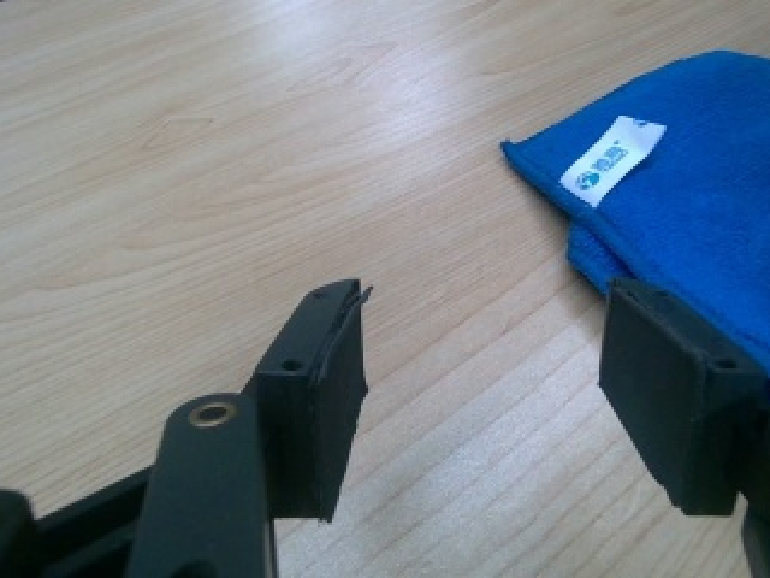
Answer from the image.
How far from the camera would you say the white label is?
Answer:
18.9 cm
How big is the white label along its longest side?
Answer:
3.5 cm
